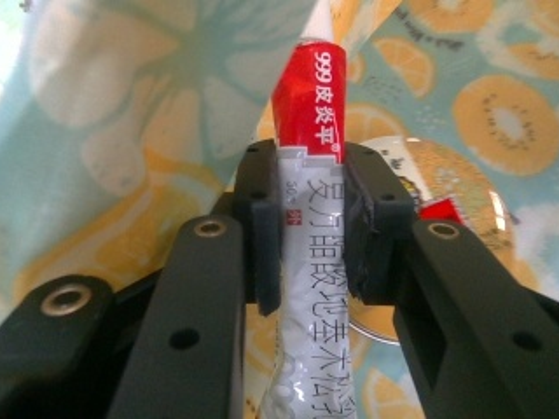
Comparing how far the red label seen at 439,205 and the red-and-white ointment tube seen at 308,105 are from the camera, the nearer is the red-and-white ointment tube.
The camera is separated from the spot at pixel 514,262 by 14.4 centimetres.
For the spot at pixel 413,161 versus the spot at pixel 434,302, closer to the camera is the spot at pixel 434,302.
The camera sees the spot at pixel 220,302 at a depth of 6.0 centimetres.
Relative to the camera, the spot at pixel 301,42 sits at a depth of 9.2 centimetres.
From the lens, the spot at pixel 130,315 is about 7.2 centimetres away.
